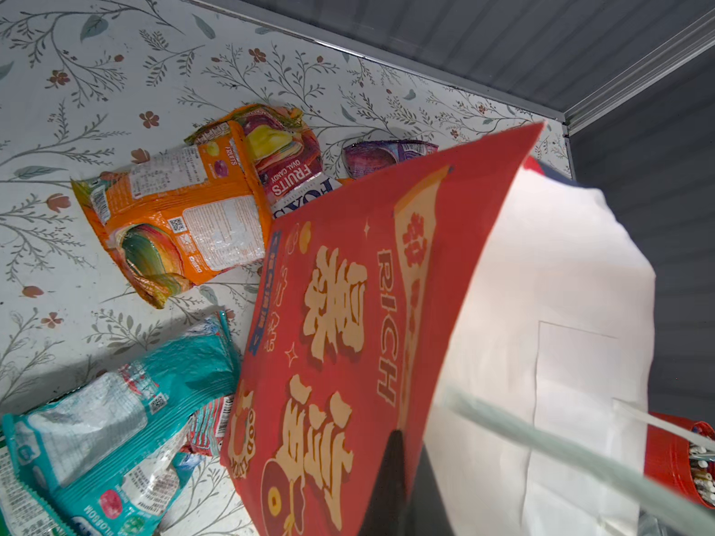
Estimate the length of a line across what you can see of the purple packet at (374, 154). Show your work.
Real size ~ 10.2 cm
Edges: (346, 164), (416, 140)
Size in the image = sqrt((416 - 346)**2 + (164 - 140)**2) = 74 px
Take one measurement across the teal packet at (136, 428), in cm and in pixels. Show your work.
Real size ~ 10.9 cm
Edges: (109, 372), (172, 501)
Size in the image = sqrt((172 - 109)**2 + (501 - 372)**2) = 144 px
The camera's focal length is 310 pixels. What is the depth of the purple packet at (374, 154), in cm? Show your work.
Depth = focal length * real size / size in the image = 310 * 10.2 / 74 = 42.7 cm
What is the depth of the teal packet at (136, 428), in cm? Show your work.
Depth = focal length * real size / size in the image = 310 * 10.9 / 144 = 23.5 cm
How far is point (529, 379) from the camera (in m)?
0.23
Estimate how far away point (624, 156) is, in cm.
64.1
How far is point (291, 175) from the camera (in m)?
0.33
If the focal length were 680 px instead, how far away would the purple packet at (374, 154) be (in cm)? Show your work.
Depth = focal length * real size / size in the image = 680 * 10.2 / 74 = 93.7 cm
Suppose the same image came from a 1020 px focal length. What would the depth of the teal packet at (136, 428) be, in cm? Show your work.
Depth = focal length * real size / size in the image = 1020 * 10.9 / 144 = 77.2 cm
